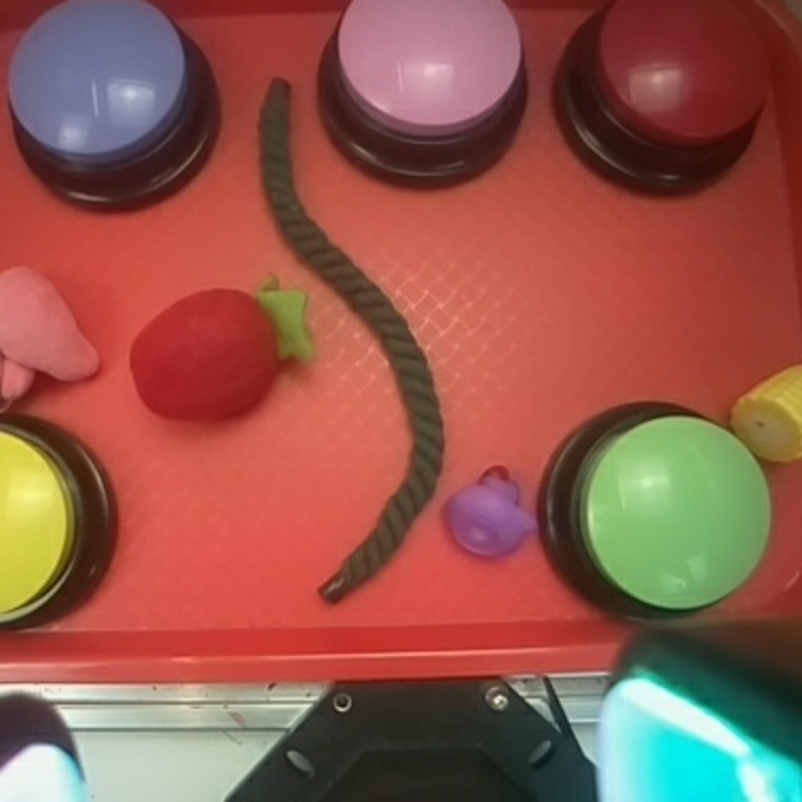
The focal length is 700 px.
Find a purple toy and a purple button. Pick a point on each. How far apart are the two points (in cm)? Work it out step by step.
Purple toy: pixel (491, 515), depth ~ 26.0 cm
Purple button: pixel (100, 83), depth ~ 25.8 cm
Difference in the image plane ~ 22.2 cm
Depth difference = 26.0 - 25.8 = 0.2 cm
Straight-line distance = sqrt(difference in the image plane**2 + depth difference**2) = sqrt(22.2**2 + 0.2**2) = 22.2 cm
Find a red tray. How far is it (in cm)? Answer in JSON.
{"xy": [621, 265], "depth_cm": 29.4}
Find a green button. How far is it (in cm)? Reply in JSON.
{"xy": [673, 511], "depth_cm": 25.6}
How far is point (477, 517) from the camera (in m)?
0.261
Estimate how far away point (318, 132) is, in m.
0.293
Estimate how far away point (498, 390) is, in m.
0.289
